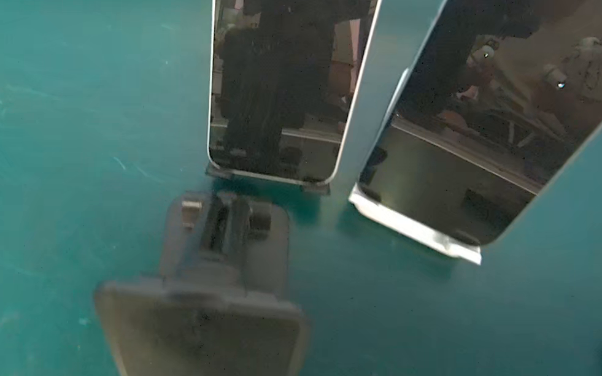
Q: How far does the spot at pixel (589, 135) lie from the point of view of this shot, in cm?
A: 19.4
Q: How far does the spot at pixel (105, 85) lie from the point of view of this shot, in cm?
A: 26.6
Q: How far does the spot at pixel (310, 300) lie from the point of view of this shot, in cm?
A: 22.9
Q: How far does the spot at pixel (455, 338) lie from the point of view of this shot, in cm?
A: 23.4
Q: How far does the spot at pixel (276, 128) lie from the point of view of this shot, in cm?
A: 21.8
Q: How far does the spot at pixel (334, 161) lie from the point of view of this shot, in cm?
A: 22.9
